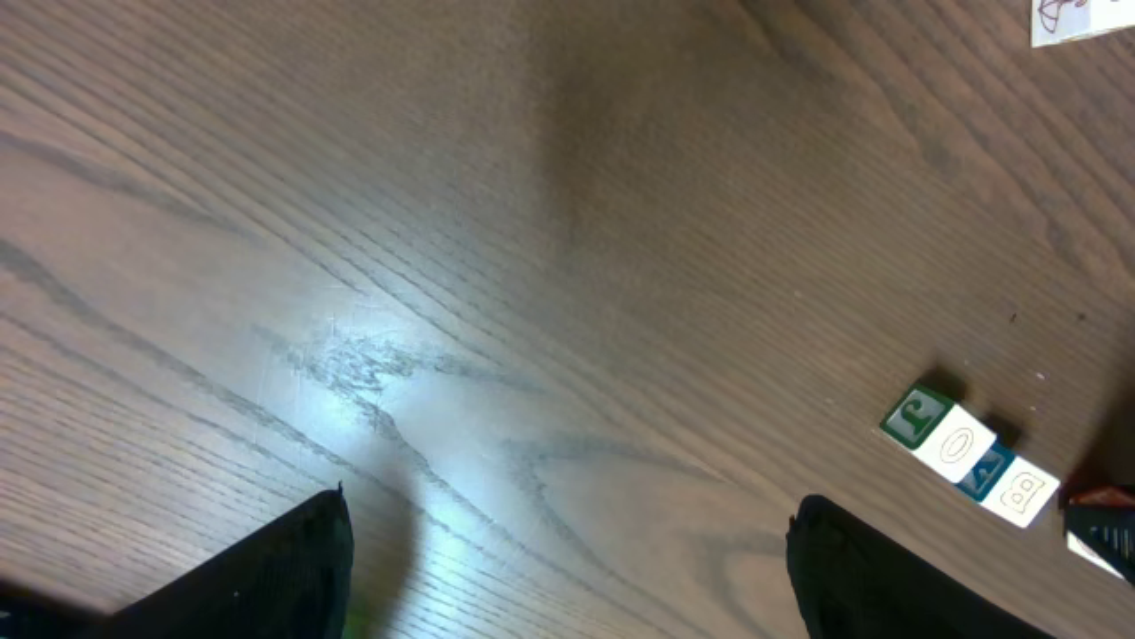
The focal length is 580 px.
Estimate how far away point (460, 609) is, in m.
0.294
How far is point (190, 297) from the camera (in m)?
0.246
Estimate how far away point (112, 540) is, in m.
0.268
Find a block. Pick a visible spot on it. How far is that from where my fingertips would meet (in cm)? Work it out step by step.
Where the fingertips would meet: at (566, 524), depth ≈ 9.5 cm
Block: at (1025, 487), depth ≈ 27.6 cm
Forward = object depth - fingertip depth = 27.6 - 9.5 = 18.1 cm
Right of the fingertips ≈ 22.1 cm
Down from the fingertips ≈ 4.7 cm
Straight-line distance = √(forward² + right² + down²) = √(18.1² + 22.1² + 4.7²) = 29.0 cm
